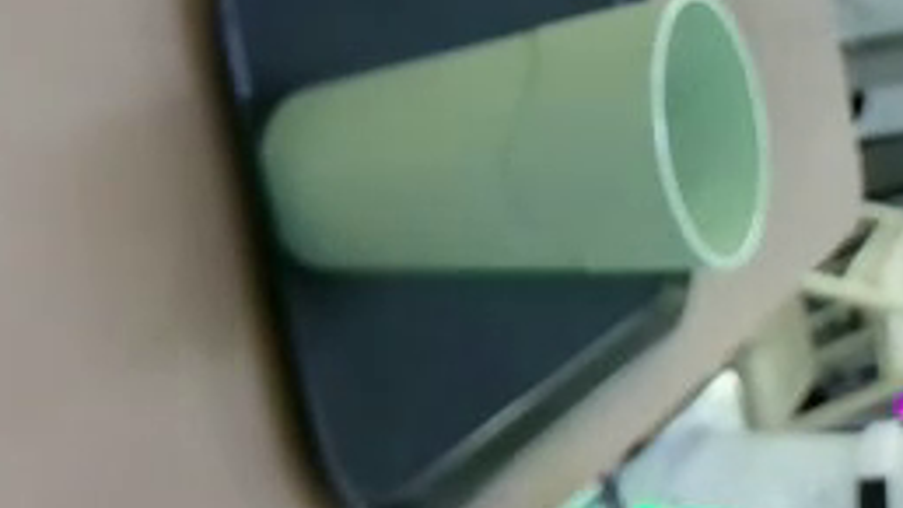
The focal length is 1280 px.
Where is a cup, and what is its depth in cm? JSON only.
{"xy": [600, 138], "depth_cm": 36.2}
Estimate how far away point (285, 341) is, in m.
0.429
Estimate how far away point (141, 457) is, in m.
0.365
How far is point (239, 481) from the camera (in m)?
0.402
